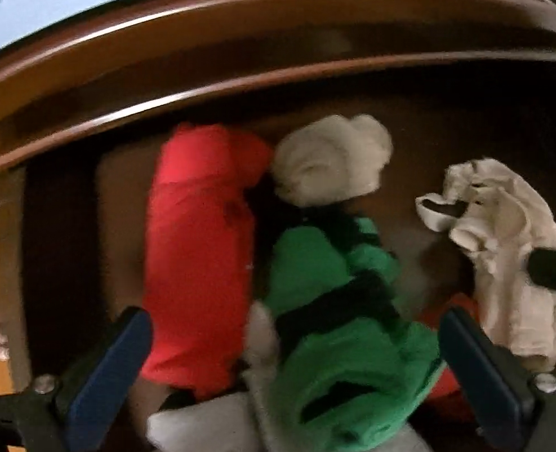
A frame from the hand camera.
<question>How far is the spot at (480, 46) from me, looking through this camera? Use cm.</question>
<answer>14 centimetres</answer>
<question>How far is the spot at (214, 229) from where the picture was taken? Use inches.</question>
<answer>6 inches</answer>
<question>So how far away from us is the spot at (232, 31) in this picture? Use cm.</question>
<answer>10 centimetres</answer>
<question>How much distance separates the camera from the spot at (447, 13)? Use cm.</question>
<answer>11 centimetres</answer>
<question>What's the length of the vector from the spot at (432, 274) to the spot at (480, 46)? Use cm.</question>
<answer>14 centimetres</answer>
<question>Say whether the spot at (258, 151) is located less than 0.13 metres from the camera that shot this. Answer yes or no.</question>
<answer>no</answer>
